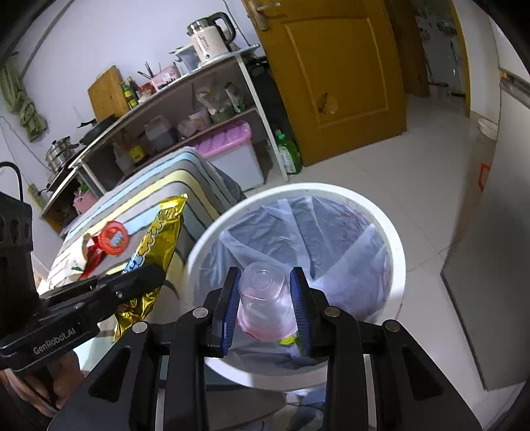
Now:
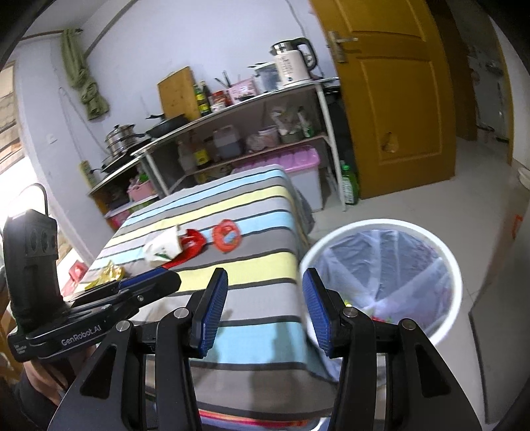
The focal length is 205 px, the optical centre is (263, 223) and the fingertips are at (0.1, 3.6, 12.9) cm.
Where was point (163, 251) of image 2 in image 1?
[75, 264]
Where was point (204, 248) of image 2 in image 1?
[104, 254]
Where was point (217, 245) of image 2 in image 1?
[107, 250]
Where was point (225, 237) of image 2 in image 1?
[112, 240]
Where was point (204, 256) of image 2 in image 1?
[104, 262]
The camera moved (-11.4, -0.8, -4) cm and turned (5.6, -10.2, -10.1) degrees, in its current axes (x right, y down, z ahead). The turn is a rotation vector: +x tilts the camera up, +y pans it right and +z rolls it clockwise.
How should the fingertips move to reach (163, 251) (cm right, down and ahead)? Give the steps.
In image 1: (75, 264)
Lens distortion: too large to triangulate
Depth: about 32.6 cm
Right of the camera: about -17.6 cm
Down from the camera: about 4.9 cm
Offset = (right, down, depth) - fingertips = (-17.6, 4.9, 32.6) - (0.1, 3.6, 12.9) = (-17.7, 1.3, 19.7) cm
Between the fingers? no
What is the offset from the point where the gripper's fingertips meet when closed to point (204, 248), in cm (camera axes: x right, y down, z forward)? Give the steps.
In image 1: (104, 254)
Lens distortion: too large to triangulate
Depth: about 33.6 cm
Right of the camera: about -10.0 cm
Down from the camera: about 4.3 cm
Offset = (right, down, depth) - fingertips = (-10.0, 4.3, 33.6) - (0.1, 3.6, 12.9) = (-10.1, 0.7, 20.7) cm
Between the fingers? no
